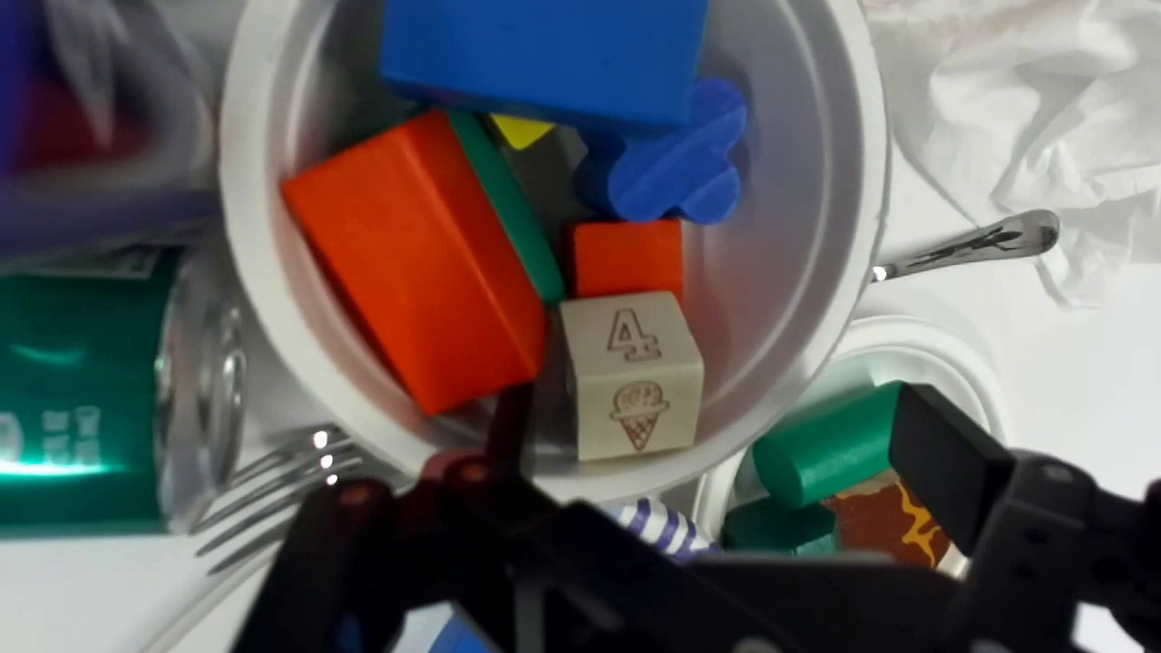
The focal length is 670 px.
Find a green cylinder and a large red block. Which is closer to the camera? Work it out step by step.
Green cylinder: at (829, 443), depth ≈ 23.4 cm
Large red block: at (421, 272), depth ≈ 13.9 cm
Depths: 13.9 < 23.4
Closer to the camera: large red block
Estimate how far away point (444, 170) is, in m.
0.138
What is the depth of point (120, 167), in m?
0.080
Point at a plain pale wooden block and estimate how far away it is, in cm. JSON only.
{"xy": [639, 380], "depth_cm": 15.2}
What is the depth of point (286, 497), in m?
0.197
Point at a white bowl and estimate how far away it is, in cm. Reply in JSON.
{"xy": [868, 181], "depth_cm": 17.3}
